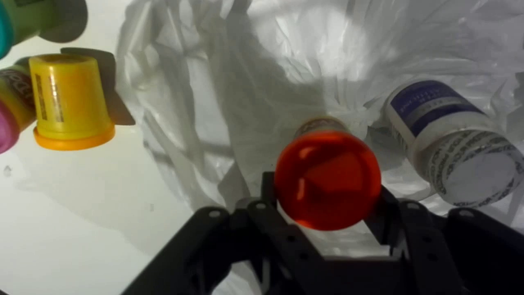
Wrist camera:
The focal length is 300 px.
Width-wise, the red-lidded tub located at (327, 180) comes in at 5.1 cm.
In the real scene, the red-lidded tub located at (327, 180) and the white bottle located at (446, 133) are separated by 6.7 cm, point to point.
